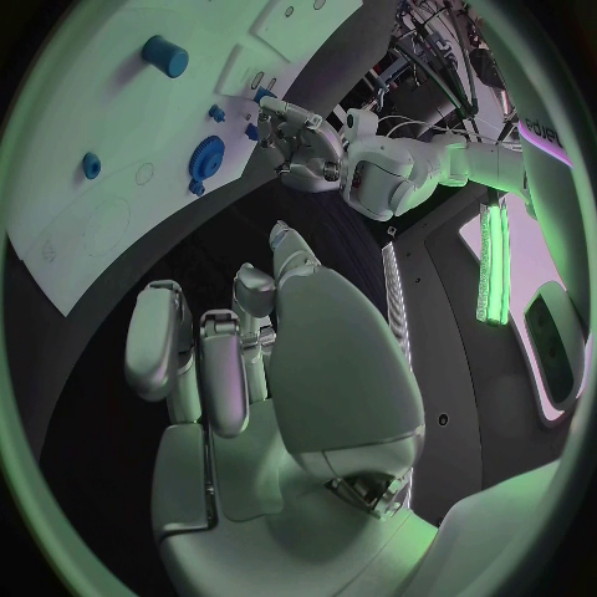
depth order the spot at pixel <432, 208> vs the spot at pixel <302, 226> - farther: The spot at pixel <432, 208>.
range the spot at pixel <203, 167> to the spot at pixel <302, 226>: 1.11 metres.
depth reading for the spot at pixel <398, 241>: 2.37 metres.
